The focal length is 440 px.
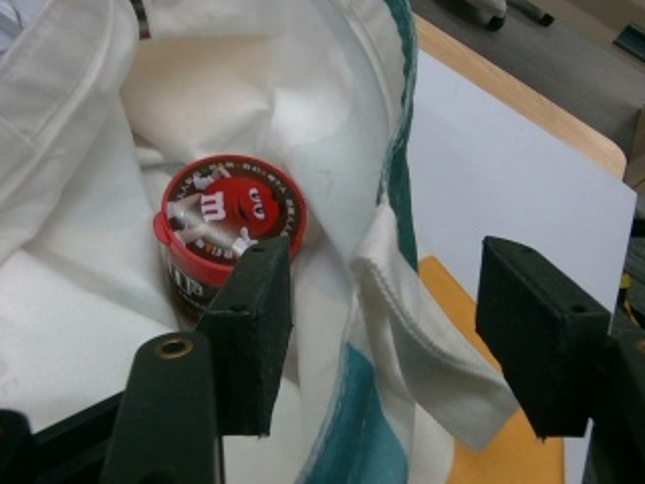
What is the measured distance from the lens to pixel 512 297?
0.272 feet

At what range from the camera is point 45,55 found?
0.606 ft

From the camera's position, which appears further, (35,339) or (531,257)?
(35,339)

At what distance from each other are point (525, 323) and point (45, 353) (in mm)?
177

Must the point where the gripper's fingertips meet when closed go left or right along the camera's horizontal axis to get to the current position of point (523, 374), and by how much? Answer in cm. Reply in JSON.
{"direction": "right", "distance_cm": 2.2}

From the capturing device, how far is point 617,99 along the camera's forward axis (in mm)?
1705

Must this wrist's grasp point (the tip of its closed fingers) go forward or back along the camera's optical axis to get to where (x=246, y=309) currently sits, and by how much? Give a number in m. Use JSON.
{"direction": "back", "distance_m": 0.038}

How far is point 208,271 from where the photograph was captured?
18.6cm

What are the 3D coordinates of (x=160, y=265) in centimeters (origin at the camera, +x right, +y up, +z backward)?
(-8.3, -1.2, -23.0)

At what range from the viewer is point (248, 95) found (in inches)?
10.45

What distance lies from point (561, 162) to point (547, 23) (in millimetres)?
1909

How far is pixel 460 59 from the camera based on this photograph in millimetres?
484

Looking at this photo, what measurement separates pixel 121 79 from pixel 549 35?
2115mm

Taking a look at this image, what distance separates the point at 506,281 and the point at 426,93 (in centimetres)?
35.3

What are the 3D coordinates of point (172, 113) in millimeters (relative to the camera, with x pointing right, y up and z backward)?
(-88, 75, -262)

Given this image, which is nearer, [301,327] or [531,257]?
[531,257]

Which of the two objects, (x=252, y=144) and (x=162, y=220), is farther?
(x=252, y=144)

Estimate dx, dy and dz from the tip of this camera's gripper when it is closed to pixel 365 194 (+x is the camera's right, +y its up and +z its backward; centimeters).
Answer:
(0.4, 2.8, -8.6)

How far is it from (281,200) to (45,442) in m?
0.156

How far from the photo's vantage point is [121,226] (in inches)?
9.33

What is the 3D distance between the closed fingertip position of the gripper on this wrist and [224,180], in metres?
0.115

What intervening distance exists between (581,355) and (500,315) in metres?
0.020

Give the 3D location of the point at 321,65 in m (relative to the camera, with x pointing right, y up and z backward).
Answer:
(0.000, 0.098, -0.242)

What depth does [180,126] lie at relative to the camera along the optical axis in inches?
10.32

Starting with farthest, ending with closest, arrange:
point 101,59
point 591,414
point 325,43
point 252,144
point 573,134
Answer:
point 573,134
point 252,144
point 325,43
point 101,59
point 591,414

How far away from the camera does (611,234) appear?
14.41 inches

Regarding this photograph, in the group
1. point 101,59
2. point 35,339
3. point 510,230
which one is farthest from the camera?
point 510,230
